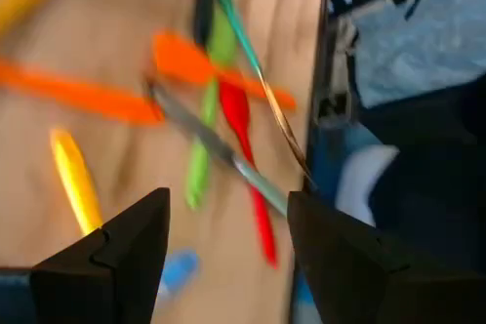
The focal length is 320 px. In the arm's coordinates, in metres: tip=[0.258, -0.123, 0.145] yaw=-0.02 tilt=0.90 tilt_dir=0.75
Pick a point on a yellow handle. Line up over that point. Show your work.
Yellow handle: at (75, 177)
Going straight down, the gripper lands at: (78, 214)
Gap right in the image ≈ -0.003 m
Gap up in the image ≈ 0.024 m
Image right, in the arm's axes = (cos(yaw), sin(yaw)) = (cos(-0.02), sin(-0.02)) = (1.000, -0.020)
Image up, in the arm's axes = (-sin(yaw), cos(yaw)) = (0.020, 1.000)
Move = gap right × image right + gap up × image up = -0.003 × (1.000, -0.020) + 0.024 × (0.020, 1.000) = (-0.003, 0.024) m
Target = tip + move = (0.258, -0.123) + (-0.003, 0.024) = (0.255, -0.099) m
Distance to move = √((-0.003)² + 0.024²) = 0.024 m
Lined up before moving (within 0.02 m)? 0.024 ≥ 0.02, so no
